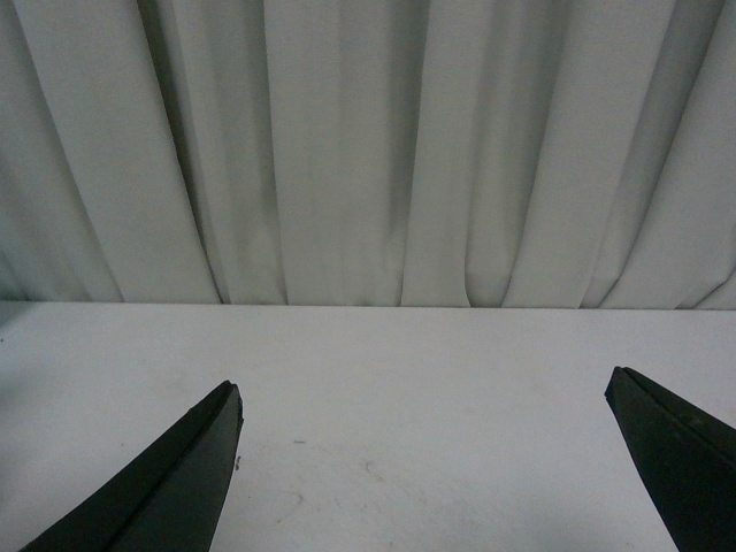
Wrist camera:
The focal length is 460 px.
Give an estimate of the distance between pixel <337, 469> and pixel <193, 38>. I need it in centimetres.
Roughly 40.6 centimetres in a straight line.
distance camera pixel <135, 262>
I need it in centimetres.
Looks like 57.3 centimetres.
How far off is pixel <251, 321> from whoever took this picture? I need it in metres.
About 0.577 metres.
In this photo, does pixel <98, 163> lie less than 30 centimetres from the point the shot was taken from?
no
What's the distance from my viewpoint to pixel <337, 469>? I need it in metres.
Roughly 0.389 metres from the viewpoint.
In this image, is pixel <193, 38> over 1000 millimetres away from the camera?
no
